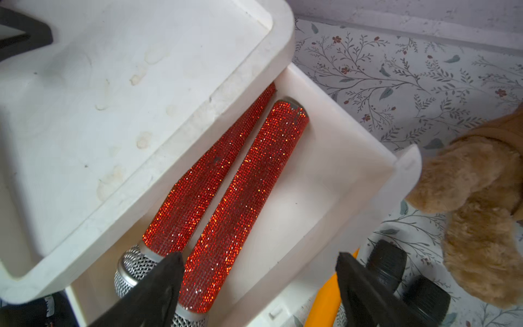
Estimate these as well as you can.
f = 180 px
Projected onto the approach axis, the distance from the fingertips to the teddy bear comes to 4.4 inches.
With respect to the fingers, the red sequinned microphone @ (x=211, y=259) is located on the left.
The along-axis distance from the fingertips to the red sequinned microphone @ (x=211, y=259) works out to 1.3 inches.
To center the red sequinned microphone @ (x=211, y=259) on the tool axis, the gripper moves 1.5 inches left and 1.7 inches down.
